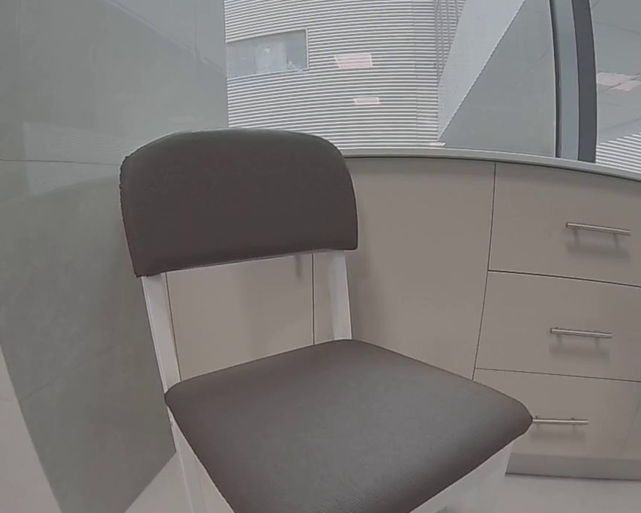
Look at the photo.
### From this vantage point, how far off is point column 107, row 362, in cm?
About 73.6 centimeters.

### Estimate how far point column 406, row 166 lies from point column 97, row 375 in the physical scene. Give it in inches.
It comes to 30.5 inches.

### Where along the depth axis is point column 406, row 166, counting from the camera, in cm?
About 80.0 centimeters.

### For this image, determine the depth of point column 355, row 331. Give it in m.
0.863 meters from the camera.

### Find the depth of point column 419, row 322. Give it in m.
Point column 419, row 322 sits about 0.831 meters away.

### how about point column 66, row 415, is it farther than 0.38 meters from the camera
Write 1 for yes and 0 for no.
1

